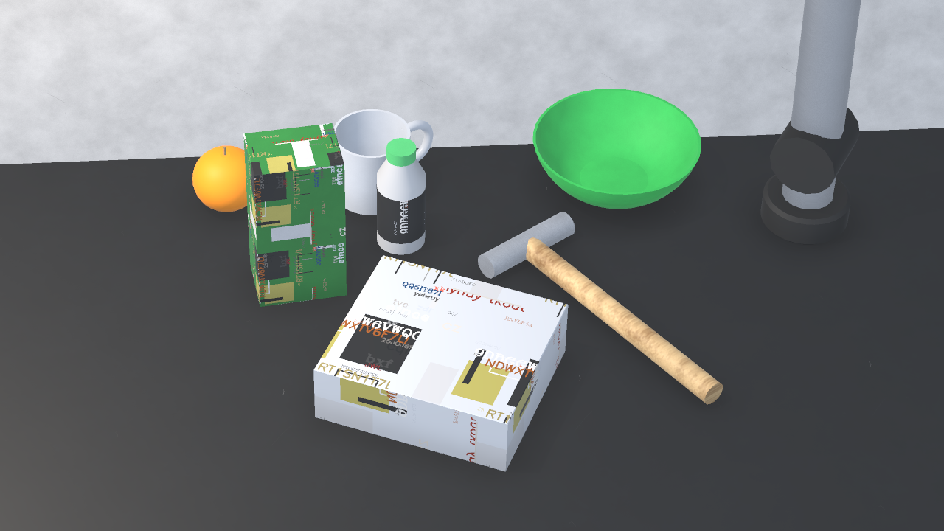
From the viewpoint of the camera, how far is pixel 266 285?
239.0cm

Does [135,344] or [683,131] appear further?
[683,131]

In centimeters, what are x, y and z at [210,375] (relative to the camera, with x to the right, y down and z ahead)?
(-25.6, 10.7, 233.4)

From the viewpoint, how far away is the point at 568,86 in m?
2.998

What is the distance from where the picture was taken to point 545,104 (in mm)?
3014

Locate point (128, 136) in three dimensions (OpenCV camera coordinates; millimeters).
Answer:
(-431, -162, 2988)

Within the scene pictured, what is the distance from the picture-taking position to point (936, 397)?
91.87 inches

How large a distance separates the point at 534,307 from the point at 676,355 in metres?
0.148

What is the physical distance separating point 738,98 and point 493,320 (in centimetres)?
83.9

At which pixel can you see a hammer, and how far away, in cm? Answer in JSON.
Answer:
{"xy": [596, 300], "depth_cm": 239.3}

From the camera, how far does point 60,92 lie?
2.933 metres

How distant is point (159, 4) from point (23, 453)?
784 millimetres

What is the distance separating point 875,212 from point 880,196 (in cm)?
2.8

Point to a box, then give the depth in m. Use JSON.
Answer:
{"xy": [296, 214], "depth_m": 2.336}

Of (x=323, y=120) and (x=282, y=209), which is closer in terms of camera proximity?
(x=282, y=209)

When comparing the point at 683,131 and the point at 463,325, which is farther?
the point at 683,131

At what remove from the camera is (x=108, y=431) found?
227.4cm

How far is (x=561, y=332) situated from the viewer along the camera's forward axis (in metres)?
2.330

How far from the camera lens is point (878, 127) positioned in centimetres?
308.9
